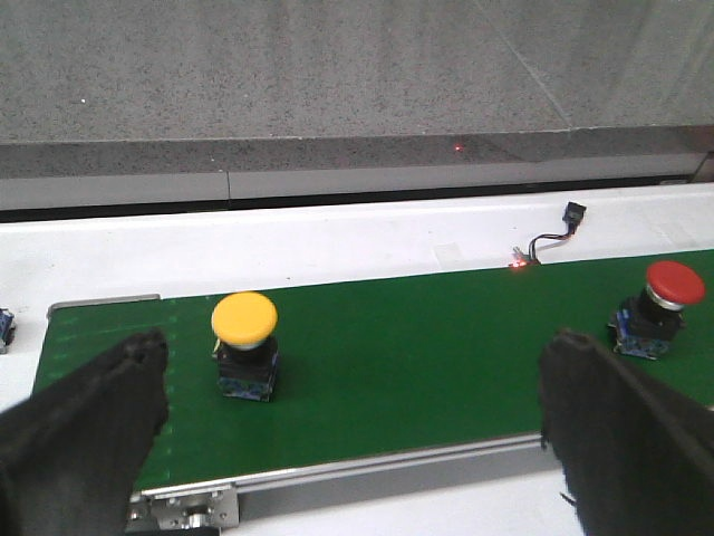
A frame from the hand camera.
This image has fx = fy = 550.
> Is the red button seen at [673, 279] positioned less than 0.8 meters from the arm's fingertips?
Yes.
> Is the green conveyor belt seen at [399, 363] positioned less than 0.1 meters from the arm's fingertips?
No.
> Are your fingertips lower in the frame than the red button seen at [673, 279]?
Yes.
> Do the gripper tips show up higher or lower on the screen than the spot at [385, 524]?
Higher.
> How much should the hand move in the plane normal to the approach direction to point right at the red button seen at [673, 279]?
0.228 meters right / 0.089 meters down.
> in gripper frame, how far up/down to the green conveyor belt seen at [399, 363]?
0.151 meters down.
